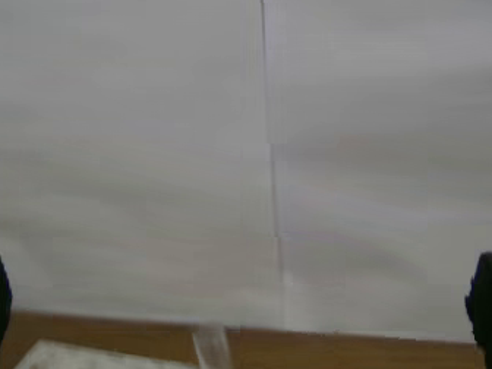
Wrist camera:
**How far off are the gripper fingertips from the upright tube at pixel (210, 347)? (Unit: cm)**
34.9cm

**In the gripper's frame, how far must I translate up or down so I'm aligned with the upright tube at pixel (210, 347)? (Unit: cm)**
down: 28.5cm

